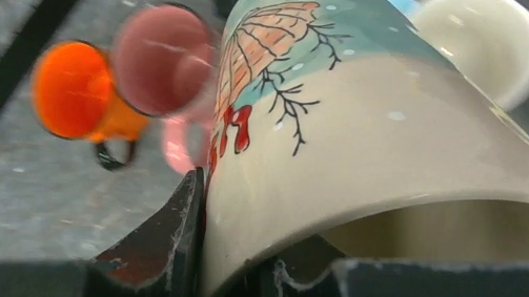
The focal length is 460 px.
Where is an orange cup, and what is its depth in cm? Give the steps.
Location: (82, 111)
Opposite edges: (48, 49), (123, 166)
Span in the image = sqrt((123 - 48)^2 + (166 - 49)^2) = 139 px
Actual span: about 12.5 cm
Distance from the camera = focal length * actual span / span in the image = 460 * 12.5 / 139 = 41.4 cm
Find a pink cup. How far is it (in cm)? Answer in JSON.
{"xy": [162, 47], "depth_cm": 39.1}
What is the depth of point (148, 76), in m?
0.387
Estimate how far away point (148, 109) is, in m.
0.349
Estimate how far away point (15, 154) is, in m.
0.518
